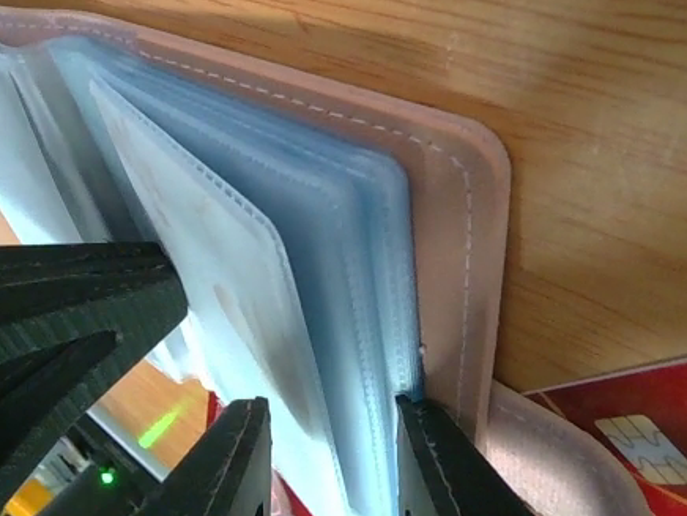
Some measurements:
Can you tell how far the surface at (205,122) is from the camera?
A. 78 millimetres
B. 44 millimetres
A.
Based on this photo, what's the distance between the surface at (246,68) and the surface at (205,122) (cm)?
0.9 centimetres
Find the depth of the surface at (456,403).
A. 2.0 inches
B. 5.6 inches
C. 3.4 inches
C.
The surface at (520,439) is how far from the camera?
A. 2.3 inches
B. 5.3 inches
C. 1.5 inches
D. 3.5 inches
D.
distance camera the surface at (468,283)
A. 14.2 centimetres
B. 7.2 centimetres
B.
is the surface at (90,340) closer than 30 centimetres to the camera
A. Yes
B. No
A.
